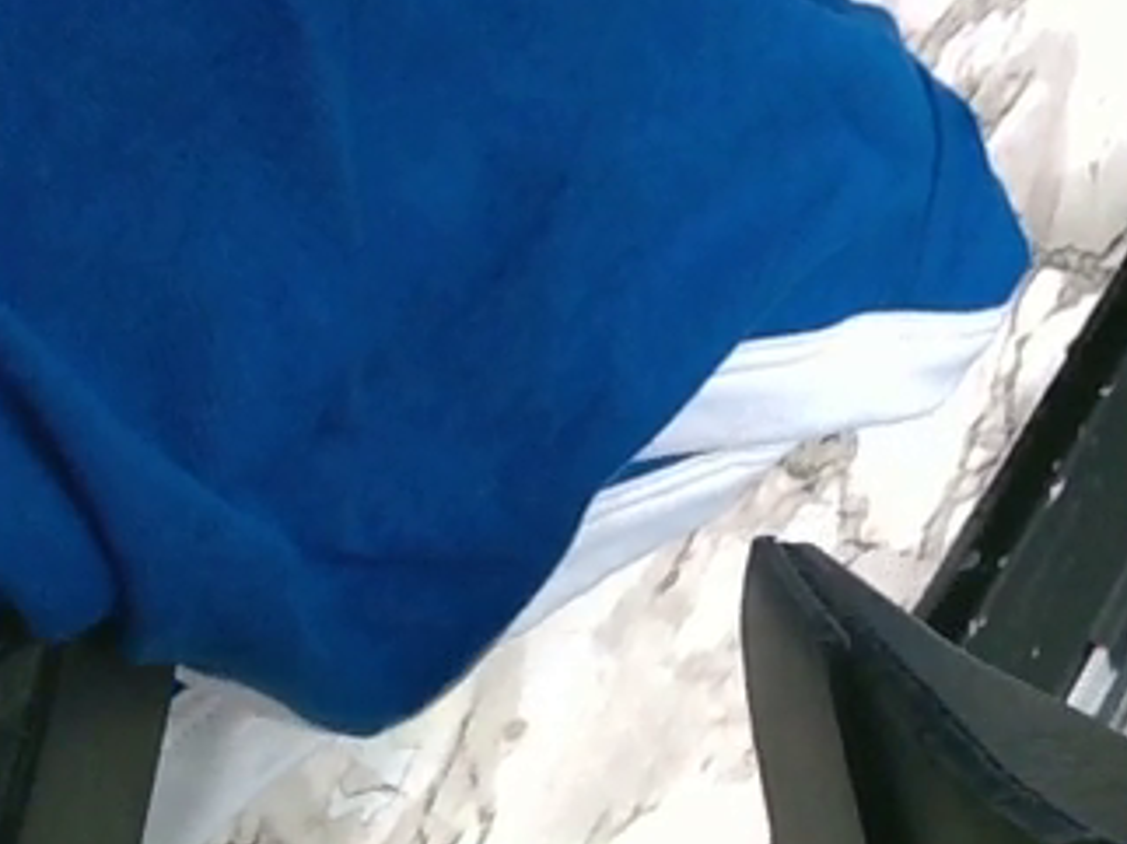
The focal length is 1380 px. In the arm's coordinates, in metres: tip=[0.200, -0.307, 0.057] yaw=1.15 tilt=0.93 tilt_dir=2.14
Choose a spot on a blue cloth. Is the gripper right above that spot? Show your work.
Blue cloth: pixel (124, 85)
Where the gripper would land: (456, 576)
Error right in the image ≈ -0.034 m
Error up in the image ≈ 0.051 m
Image right, in the arm's axes = (cos(yaw), sin(yaw)) = (cos(1.15), sin(1.15)) = (0.408, 0.913)
Image up, in the arm's axes = (-sin(yaw), cos(yaw)) = (-0.913, 0.408)
Move = error right × image right + error up × image up = -0.034 × (0.408, 0.913) + 0.051 × (-0.913, 0.408) = (-0.060, -0.010) m
Target = tip + move = (0.200, -0.307) + (-0.060, -0.010) = (0.140, -0.317) m
Distance to move = √((-0.060)² + (-0.010)²) = 0.061 m
Lined up (within 0.02 m)? 0.061 ≥ 0.02, so no
